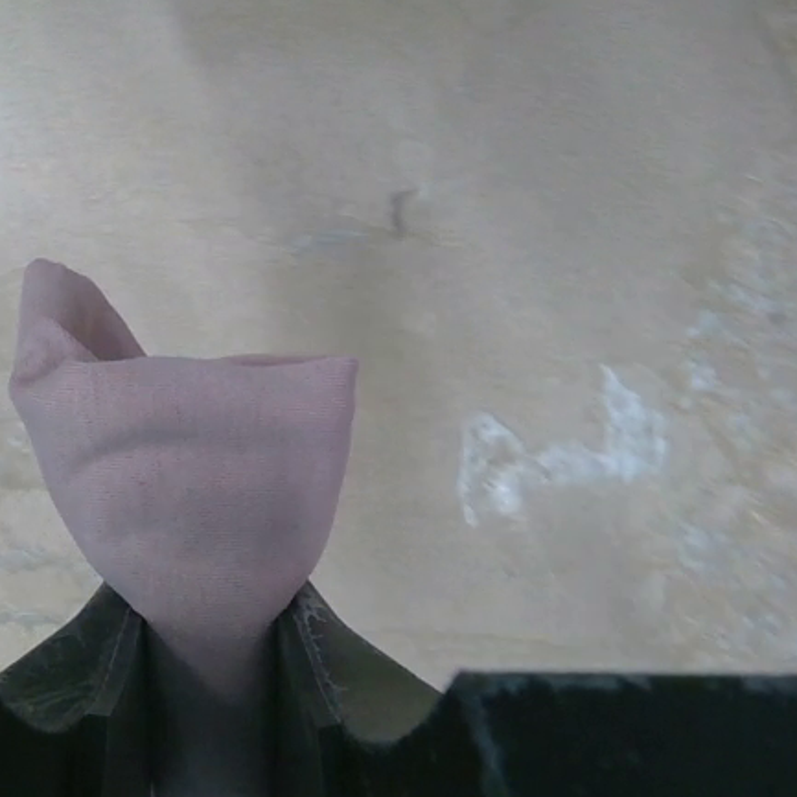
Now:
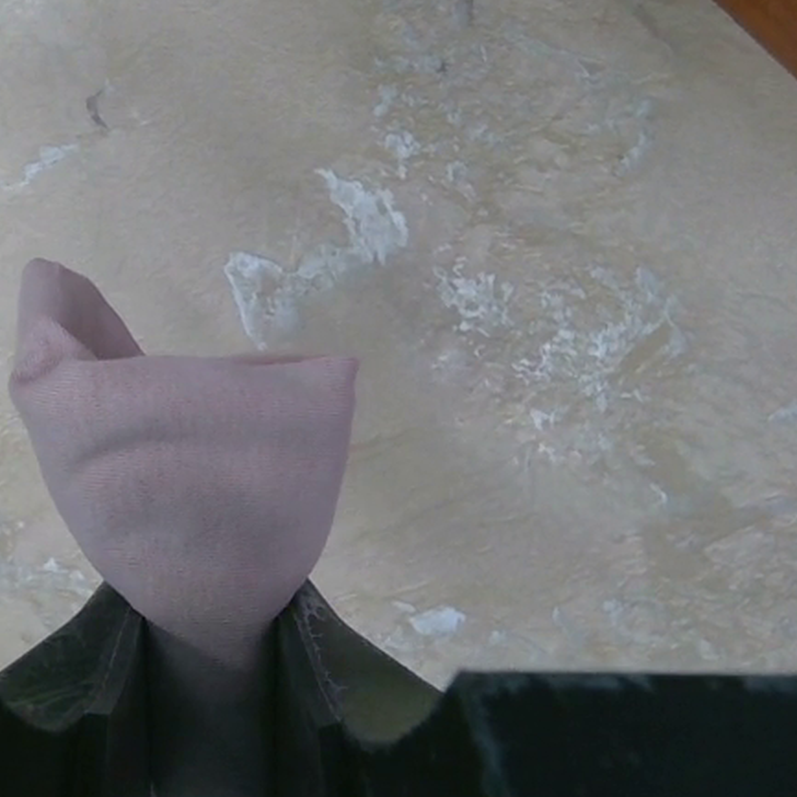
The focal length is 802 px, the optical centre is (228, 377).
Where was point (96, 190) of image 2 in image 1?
[364, 291]
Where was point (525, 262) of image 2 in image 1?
[764, 538]
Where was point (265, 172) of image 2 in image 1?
[548, 346]
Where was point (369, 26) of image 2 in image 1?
[720, 245]
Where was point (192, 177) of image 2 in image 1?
[470, 320]
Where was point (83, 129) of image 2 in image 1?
[377, 223]
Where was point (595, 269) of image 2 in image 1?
out of view
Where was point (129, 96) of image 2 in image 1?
[440, 210]
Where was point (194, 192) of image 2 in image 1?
[465, 335]
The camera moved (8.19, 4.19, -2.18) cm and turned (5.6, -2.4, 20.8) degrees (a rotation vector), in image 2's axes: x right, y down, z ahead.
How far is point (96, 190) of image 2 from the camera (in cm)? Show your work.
In image 1: (364, 291)
Lens distortion: small
With the camera's turn undone = (364, 291) rotated by (-5.6, 2.4, -20.8) degrees = (371, 319)
Disparity in x = 371 - 96 = 275 px
Pixels from centre = 371 - 228 = 143 px
Depth = (focal length * move right - pixels from centre * move ahead) / disparity = (802 * 8.19 - 143 * (-2.18)) / 275 = (6568.38 - (-311.74)) / 275 = 6880.12 / 275 = 25.0 cm
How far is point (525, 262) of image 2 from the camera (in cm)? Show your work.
In image 1: (764, 538)
Lens distortion: too large to triangulate
Depth: about 23.4 cm
